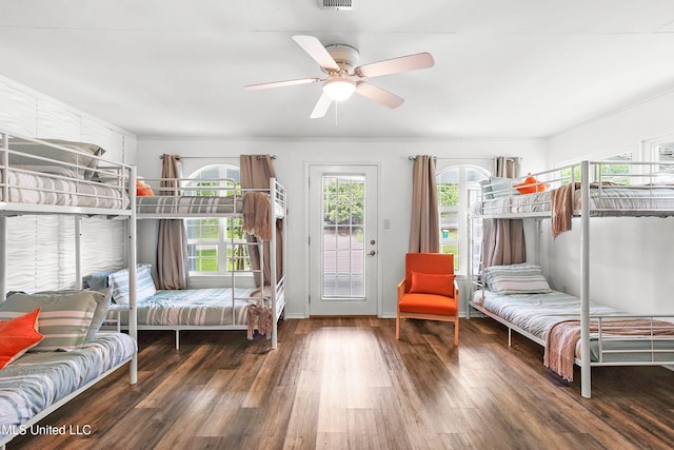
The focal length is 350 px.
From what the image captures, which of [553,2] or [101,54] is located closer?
[553,2]

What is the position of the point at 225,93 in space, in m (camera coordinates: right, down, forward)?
(-1.03, -1.22, 3.27)

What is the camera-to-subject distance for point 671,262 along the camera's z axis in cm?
320

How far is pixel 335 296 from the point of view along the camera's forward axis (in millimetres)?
4949

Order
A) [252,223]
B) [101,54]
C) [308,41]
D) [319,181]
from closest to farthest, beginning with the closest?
[308,41]
[101,54]
[252,223]
[319,181]

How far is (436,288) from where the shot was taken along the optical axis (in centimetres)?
430

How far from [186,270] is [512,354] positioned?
13.1ft

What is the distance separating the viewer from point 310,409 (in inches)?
99.0

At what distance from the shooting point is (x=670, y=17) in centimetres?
205

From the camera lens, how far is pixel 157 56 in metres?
2.55

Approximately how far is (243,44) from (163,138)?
2963mm

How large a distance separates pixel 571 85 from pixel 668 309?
7.25ft

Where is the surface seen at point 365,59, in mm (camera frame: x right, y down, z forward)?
(210, -1202, 2568)

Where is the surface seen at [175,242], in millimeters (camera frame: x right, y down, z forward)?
(-2107, 233, 4605)

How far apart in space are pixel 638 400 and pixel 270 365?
9.56ft

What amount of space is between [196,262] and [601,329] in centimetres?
455

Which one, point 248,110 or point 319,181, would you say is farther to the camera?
point 319,181

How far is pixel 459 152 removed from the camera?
4.95 meters

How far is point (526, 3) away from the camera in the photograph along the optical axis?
6.35ft

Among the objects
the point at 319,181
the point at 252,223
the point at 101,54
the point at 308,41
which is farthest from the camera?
the point at 319,181

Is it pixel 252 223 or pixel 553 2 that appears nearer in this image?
pixel 553 2

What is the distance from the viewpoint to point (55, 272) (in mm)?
3445

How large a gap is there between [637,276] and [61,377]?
483 centimetres
